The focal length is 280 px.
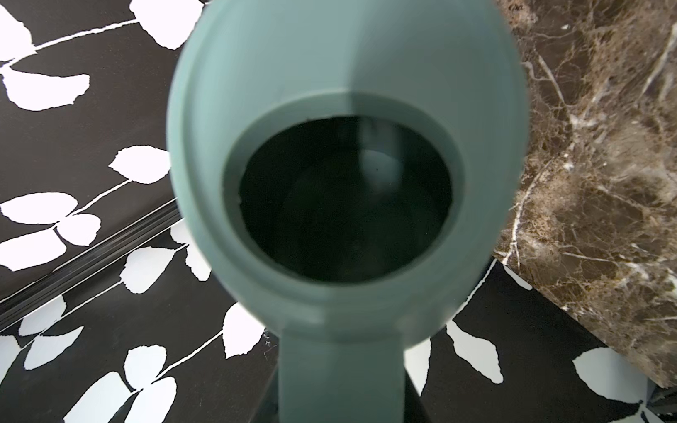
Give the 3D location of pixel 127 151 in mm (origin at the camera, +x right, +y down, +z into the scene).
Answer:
(-374, -101, 503)

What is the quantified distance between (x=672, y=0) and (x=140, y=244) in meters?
0.76

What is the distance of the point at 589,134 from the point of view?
23.6 cm

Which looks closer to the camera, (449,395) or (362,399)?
(362,399)

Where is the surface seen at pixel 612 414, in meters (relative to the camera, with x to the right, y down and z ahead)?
(0.334, 0.231, 0.333)

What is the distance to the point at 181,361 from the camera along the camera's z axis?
1.432 ft

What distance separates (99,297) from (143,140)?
28.2cm

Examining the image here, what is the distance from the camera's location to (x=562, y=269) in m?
0.33

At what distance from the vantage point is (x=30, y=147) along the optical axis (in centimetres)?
42.4

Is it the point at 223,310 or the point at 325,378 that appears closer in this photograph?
the point at 325,378

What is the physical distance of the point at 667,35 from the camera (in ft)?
0.57

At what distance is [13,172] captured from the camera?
0.43 meters

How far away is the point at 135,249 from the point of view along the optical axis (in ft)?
1.89

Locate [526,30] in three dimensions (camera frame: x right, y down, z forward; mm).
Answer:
(161, -145, 235)

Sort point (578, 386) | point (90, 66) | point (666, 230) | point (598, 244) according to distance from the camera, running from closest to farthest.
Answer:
point (666, 230) < point (598, 244) < point (578, 386) < point (90, 66)

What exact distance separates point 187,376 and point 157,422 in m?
0.06

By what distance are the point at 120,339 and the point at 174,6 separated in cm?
50.7

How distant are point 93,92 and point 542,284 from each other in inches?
27.52

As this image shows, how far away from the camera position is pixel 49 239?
50.2 cm

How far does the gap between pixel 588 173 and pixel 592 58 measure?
9.5 centimetres

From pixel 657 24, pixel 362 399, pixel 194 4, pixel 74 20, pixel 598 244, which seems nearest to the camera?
pixel 362 399

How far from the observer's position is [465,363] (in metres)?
0.39

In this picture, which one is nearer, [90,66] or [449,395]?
[449,395]
